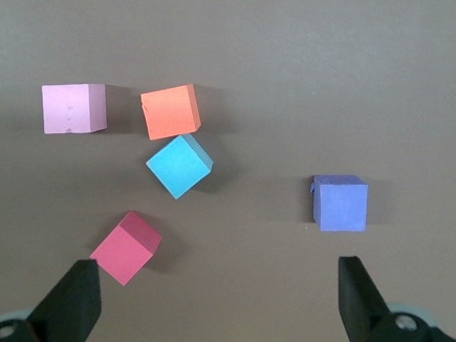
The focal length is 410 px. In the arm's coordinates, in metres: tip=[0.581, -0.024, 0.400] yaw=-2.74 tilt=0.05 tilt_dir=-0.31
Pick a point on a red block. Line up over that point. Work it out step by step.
Red block: at (126, 248)
Where the gripper would land: (247, 133)
Error right in the picture ~ -0.158 m
Error up in the picture ~ -0.142 m
Picture right, in the arm's axes = (cos(yaw), sin(yaw)) = (cos(-2.74), sin(-2.74)) = (-0.920, -0.391)
Picture up, in the arm's axes = (-sin(yaw), cos(yaw)) = (0.391, -0.920)
Move = error right * picture right + error up * picture up = -0.158 * (-0.920, -0.391) + (-0.142) * (0.391, -0.920) = (0.090, 0.192) m
Goal = tip + move = (0.581, -0.024) + (0.090, 0.192) = (0.671, 0.168) m
Length of the move = sqrt(0.090**2 + 0.192**2) = 0.212 m
Lined up already (within 0.02 m)? 0.212 >= 0.02, so no
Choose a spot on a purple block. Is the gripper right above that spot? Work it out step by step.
Purple block: at (341, 202)
Where the gripper would land: (247, 133)
Error right in the picture ~ 0.119 m
Error up in the picture ~ -0.082 m
Picture right, in the arm's axes = (cos(yaw), sin(yaw)) = (cos(-2.74), sin(-2.74)) = (-0.920, -0.391)
Picture up, in the arm's axes = (-sin(yaw), cos(yaw)) = (0.391, -0.920)
Move = error right * picture right + error up * picture up = 0.119 * (-0.920, -0.391) + (-0.082) * (0.391, -0.920) = (-0.142, 0.029) m
Goal = tip + move = (0.581, -0.024) + (-0.142, 0.029) = (0.439, 0.005) m
Length of the move = sqrt((-0.142)**2 + 0.029**2) = 0.145 m
Lined up (within 0.02 m)? 0.145 >= 0.02, so no
